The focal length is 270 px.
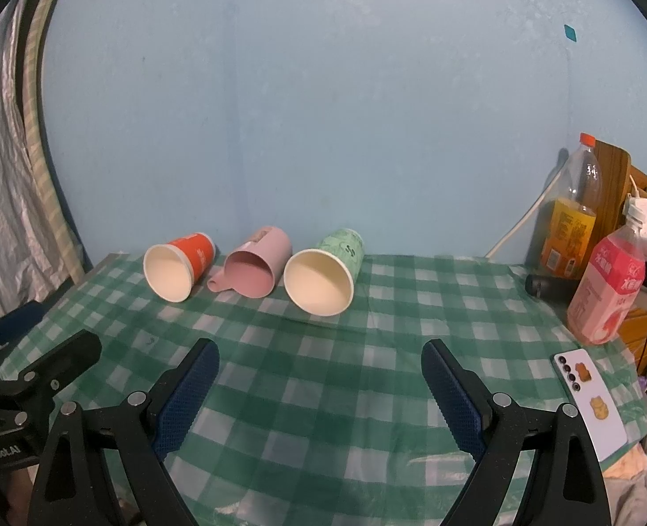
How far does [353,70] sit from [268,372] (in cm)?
39.3

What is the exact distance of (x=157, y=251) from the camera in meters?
0.338

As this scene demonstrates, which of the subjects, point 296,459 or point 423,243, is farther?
point 423,243

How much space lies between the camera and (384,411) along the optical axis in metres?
0.218

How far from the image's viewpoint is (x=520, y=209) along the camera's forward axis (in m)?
0.376

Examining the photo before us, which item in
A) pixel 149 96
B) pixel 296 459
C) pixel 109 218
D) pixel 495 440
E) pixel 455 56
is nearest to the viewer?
pixel 495 440

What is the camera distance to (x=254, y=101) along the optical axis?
0.343 metres

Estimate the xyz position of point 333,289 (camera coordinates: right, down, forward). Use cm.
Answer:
(1.2, 3.4, 34.7)

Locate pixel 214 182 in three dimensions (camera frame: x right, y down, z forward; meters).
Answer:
(-0.179, -0.134, 0.413)

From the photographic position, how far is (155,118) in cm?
35.7

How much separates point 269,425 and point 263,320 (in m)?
0.143

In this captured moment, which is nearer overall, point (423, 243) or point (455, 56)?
point (455, 56)

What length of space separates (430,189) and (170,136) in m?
0.433

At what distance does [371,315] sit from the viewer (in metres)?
0.335

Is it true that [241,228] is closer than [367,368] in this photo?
No

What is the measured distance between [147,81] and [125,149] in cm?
13.8

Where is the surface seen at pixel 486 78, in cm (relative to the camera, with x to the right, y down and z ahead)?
(23.9, -27.2, 28.0)

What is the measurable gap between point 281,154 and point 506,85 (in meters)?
0.369

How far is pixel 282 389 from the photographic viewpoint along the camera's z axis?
24.2cm

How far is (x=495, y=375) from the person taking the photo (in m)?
0.236

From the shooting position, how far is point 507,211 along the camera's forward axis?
382mm

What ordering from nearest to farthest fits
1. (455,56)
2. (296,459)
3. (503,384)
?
(296,459) < (503,384) < (455,56)

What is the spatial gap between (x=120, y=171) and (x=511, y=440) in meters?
0.622
